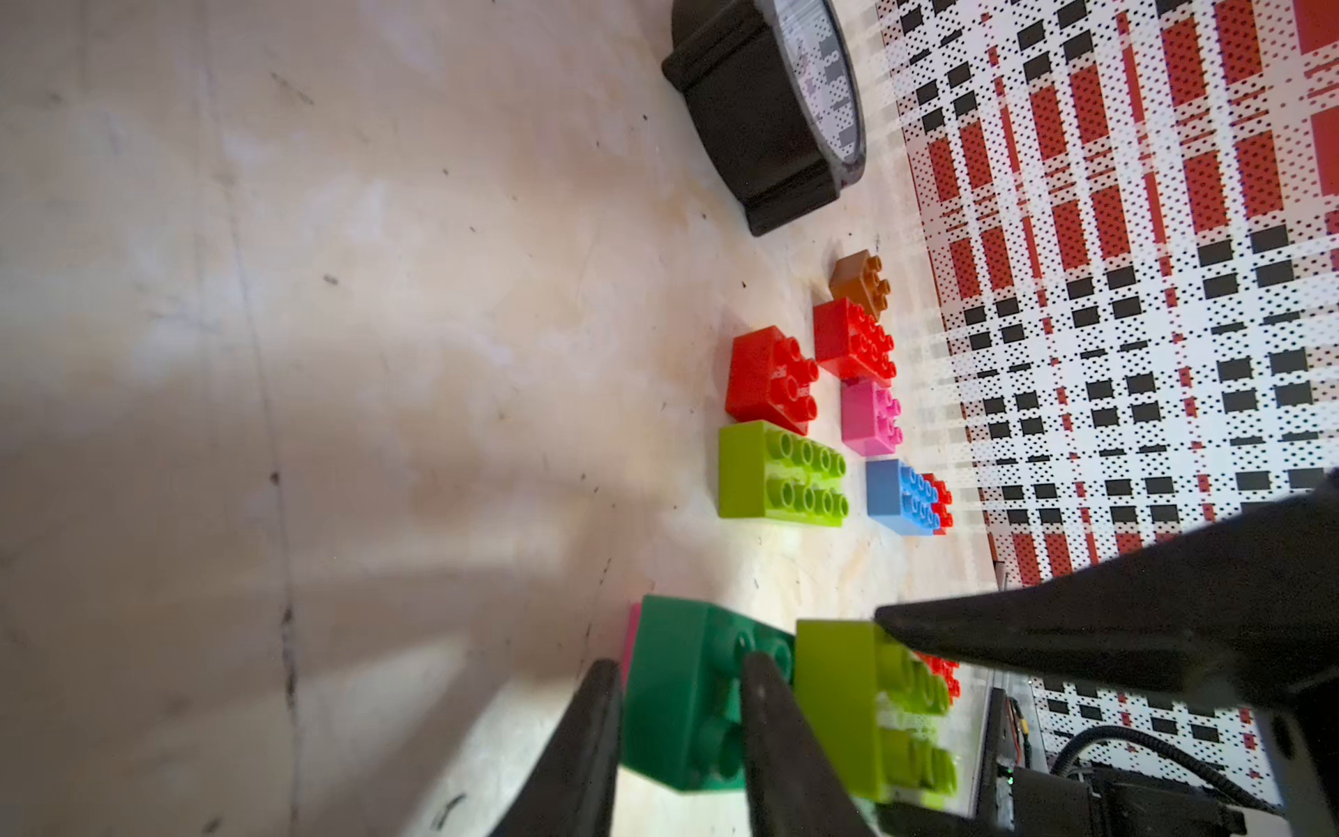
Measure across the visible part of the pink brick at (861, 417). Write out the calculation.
Physical size ≈ 2.9 cm
Endpoints: (842, 419), (896, 416)
Size in pixels = √((896 - 842)² + (419 - 416)²) = 54 px
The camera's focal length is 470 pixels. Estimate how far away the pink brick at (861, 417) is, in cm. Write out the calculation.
Distance = focal length · physical size / size in pixels = 470 · 2.9 / 54 = 25.2 cm
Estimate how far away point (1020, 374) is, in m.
0.577
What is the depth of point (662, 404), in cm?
15.3
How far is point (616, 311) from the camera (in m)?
0.143
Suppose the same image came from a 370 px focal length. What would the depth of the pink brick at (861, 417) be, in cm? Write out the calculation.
Distance = focal length · physical size / size in pixels = 370 · 2.9 / 54 = 19.9 cm
